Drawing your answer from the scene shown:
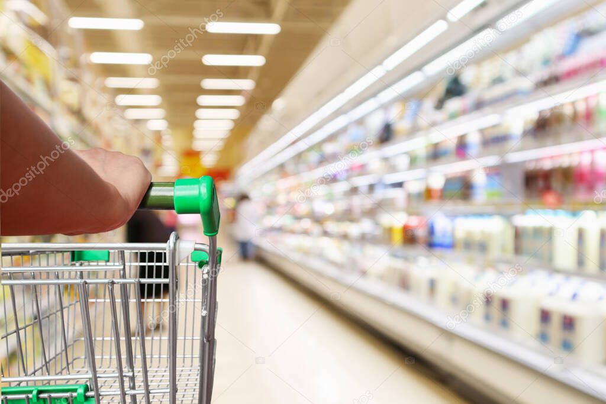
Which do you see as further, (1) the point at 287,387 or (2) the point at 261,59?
(2) the point at 261,59

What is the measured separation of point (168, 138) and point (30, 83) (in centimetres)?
1576

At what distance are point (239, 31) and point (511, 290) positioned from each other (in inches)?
204

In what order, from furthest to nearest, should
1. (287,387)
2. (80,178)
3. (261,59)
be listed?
(261,59)
(287,387)
(80,178)

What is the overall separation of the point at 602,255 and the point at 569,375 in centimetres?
57

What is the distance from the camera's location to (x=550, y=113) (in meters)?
2.77

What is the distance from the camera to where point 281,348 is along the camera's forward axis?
13.1 ft

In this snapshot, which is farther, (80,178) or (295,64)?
(295,64)

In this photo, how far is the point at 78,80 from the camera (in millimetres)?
5289

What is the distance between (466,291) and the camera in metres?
3.45

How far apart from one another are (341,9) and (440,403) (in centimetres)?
570

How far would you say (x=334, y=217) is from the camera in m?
6.67

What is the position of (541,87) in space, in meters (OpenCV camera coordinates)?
(1.25, -0.60, 2.77)

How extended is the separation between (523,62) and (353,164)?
10.3 ft

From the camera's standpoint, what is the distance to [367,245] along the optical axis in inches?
212

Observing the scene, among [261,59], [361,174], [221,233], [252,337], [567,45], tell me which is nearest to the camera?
[567,45]

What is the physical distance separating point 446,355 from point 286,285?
446 centimetres

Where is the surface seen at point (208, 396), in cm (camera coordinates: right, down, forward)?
(-19, 38, 104)

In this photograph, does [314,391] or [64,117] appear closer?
[314,391]

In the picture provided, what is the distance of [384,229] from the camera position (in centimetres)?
495

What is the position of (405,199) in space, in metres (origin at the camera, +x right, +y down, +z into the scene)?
(0.89, -0.02, 4.58)

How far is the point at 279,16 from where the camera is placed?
691cm

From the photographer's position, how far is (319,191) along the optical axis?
7480 mm
